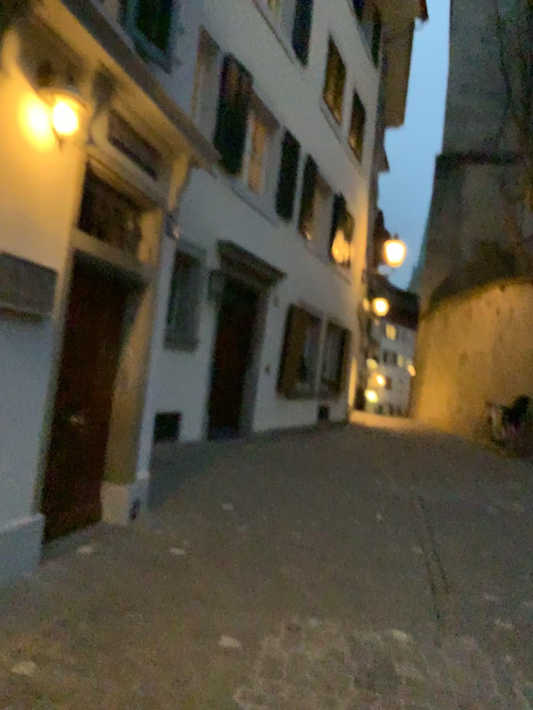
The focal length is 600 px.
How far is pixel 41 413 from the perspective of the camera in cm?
336

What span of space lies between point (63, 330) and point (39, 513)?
1.10 meters

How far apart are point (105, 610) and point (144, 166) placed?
2891 mm

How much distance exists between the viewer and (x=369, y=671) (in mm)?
2830

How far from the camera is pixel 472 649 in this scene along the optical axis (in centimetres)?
320

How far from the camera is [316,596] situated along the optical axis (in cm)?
366

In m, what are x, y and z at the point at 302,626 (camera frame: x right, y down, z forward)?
(0.20, 1.50, 3.20)

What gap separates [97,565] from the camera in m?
3.64

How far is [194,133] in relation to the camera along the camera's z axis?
464 centimetres

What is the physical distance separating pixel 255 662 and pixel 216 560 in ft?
4.23

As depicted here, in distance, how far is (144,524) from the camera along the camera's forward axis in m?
4.60

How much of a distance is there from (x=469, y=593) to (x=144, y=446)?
258 centimetres

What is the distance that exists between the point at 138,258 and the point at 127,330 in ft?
1.85

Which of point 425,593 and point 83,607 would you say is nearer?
point 83,607

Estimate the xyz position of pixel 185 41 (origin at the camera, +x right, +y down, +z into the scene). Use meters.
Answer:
(-0.60, -2.32, 4.53)

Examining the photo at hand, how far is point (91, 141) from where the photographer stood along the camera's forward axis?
350 cm

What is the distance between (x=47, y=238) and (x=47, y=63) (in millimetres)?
901

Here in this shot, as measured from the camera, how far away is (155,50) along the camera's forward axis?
410cm

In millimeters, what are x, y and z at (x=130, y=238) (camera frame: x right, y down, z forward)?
(-997, -804, 4422)
